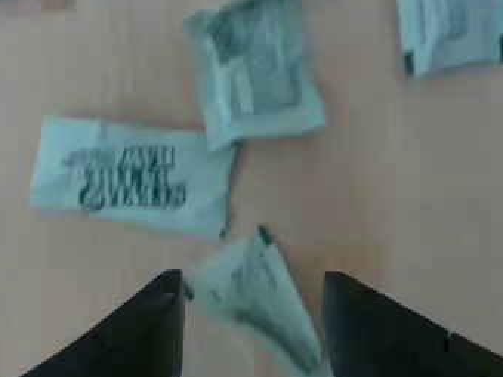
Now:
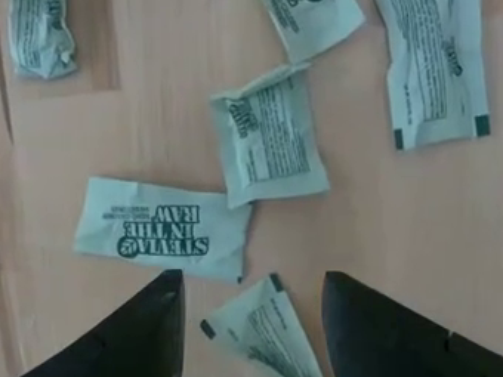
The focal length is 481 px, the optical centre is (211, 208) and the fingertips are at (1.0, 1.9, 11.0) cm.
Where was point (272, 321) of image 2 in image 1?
[261, 279]
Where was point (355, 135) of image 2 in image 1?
[358, 59]
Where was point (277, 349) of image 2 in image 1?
[266, 311]
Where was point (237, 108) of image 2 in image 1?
[216, 29]
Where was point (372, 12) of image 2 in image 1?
out of view
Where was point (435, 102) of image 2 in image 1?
[454, 18]
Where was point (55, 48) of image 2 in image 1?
out of view
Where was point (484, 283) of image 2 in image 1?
[499, 236]
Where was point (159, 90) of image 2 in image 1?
[122, 9]
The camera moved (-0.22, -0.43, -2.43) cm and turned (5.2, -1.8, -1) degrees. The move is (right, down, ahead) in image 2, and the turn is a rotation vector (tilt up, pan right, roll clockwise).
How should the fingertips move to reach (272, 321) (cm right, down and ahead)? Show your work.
Match in image 1: (261, 279)
Lens distortion: small
Corrected for the turn = (261, 279) rotated by (-5.2, 1.8, 1) degrees = (276, 326)
Parallax in y = 326 - 321 = 5 px, too small to triangulate
Depth by eye ≈ 17.2 cm
Right of the camera = (x - centre x) · depth / focal length = (272 - 211) · 17.2 / 481 = 2.2 cm
Down from the camera = (y - centre y) · depth / focal length = (321 - 208) · 17.2 / 481 = 4.0 cm
Offset = (right, down, depth) - fingertips = (2.2, 4.0, 17.2) - (1.0, 1.9, 11.0) = (1.2, 2.1, 6.2) cm
If I closed now, would that point be between the fingertips? no
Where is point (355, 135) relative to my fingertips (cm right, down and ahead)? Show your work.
Match in image 1: (358, 59)
Lens distortion: small
Corrected for the turn = (358, 59) rotated by (-5.2, 1.8, 1) degrees = (373, 107)
Parallax in y = 107 - 135 = -28 px
Pixels from centre = 107 - 208 = -101 px
Depth = (focal length · move down - pixels from centre · move ahead) / parallax = (481 · (-0.43) - (-101) · (-2.43)) / (-28) = (-206.83 - 245.43) / (-28) = -452.26 / (-28) = 16.2 cm
Right of the camera = (x - centre x) · depth / focal length = (355 - 211) · 16.2 / 481 = 4.8 cm
Down from the camera = (y - centre y) · depth / focal length = (135 - 208) · 16.2 / 481 = -2.5 cm
Offset = (right, down, depth) - fingertips = (4.8, -2.5, 16.2) - (1.0, 1.9, 11.0) = (3.8, -4.4, 5.2) cm
If I closed now, would that point be between the fingertips? no
